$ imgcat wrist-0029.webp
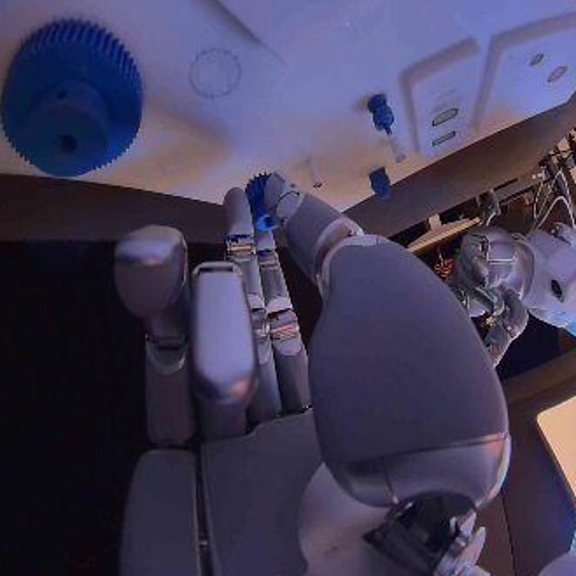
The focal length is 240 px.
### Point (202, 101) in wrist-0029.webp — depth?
Roughly 97 mm.

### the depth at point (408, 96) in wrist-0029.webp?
Roughly 121 mm.

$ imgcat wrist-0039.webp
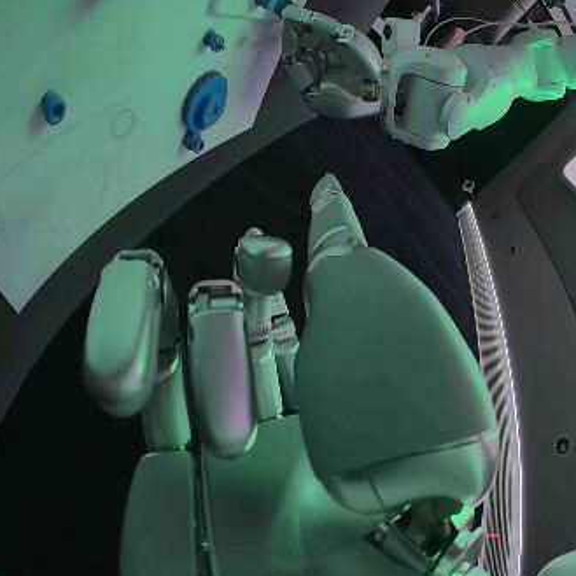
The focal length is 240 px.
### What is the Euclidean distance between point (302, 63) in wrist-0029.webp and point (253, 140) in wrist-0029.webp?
Roughly 53 mm.

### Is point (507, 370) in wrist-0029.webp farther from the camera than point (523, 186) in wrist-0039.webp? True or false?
True.

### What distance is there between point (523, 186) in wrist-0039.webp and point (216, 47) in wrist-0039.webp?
Roughly 2810 mm.

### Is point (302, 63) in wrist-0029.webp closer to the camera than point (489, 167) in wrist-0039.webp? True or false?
True.

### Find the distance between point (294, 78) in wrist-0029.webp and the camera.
Roughly 100 mm.

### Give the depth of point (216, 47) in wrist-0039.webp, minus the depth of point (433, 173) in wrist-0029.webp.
-104 mm.

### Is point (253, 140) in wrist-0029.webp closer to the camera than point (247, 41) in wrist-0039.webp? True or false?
True.

